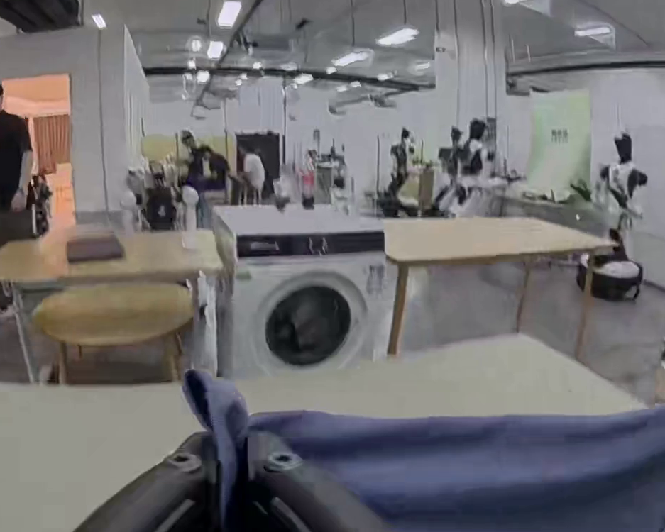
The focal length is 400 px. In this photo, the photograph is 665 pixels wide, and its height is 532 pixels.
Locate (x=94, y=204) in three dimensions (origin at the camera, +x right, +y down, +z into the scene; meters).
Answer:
(-3.484, -0.928, 5.210)

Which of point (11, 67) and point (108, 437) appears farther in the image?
point (11, 67)

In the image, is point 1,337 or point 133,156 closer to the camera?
point 1,337

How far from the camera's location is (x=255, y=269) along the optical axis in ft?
4.42

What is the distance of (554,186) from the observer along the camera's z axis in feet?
15.50

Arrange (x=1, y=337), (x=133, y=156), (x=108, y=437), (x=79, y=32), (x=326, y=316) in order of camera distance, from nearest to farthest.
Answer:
(x=108, y=437) → (x=326, y=316) → (x=1, y=337) → (x=79, y=32) → (x=133, y=156)

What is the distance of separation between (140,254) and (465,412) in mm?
1160

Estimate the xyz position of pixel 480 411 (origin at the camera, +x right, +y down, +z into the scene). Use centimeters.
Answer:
(35.3, 32.6, 87.6)

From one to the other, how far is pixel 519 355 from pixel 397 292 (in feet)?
2.10

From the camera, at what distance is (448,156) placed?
533.9 centimetres

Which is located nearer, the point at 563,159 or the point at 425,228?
the point at 425,228

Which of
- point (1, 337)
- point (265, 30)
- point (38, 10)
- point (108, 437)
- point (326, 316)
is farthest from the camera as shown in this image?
point (265, 30)

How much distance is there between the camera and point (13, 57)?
408.1 cm

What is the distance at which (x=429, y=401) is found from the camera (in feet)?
2.99

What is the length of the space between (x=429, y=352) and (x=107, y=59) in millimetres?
5988

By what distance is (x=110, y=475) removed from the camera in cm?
55.4

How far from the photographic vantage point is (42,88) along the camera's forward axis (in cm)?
465.5

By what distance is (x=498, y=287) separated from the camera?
373.2cm

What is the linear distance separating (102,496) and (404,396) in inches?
26.47

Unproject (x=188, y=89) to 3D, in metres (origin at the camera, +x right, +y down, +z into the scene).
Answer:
(-2.675, -3.491, 7.049)

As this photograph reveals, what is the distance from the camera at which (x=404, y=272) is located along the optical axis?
1.68 metres

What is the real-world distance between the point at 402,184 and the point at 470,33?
9.563 ft

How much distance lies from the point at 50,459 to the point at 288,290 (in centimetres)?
97.9
